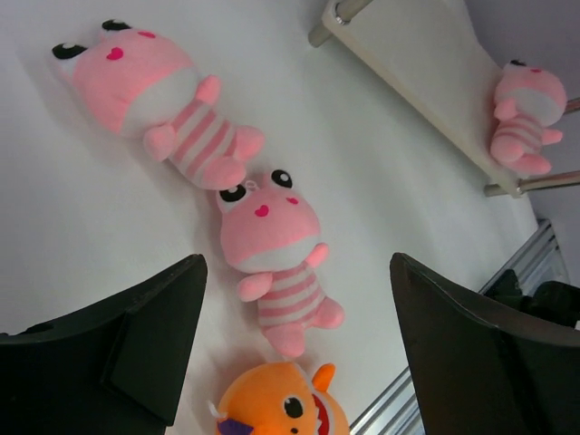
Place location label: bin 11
Which object, the spot at pixel (322, 189) or the spot at pixel (59, 169), has more distance to the camera?
That's the spot at pixel (322, 189).
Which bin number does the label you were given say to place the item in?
The label says bin 11.
Tell me how far into the scene the orange shark at (281, 403) sits, measured from the camera. Answer in cm.
About 34.6 cm from the camera.
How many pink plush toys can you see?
I can see three pink plush toys.
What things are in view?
I can see pink striped plush toys, an orange toy, a white surface, a raised pale shelf with metal supports, and my dark gripper fingers.
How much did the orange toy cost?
I can't tell what the orange toy cost from this photo.
How far is the orange shark at (281, 403) away from the spot at pixel (350, 212)? Answer in cm.
My estimate is 27.5 cm.
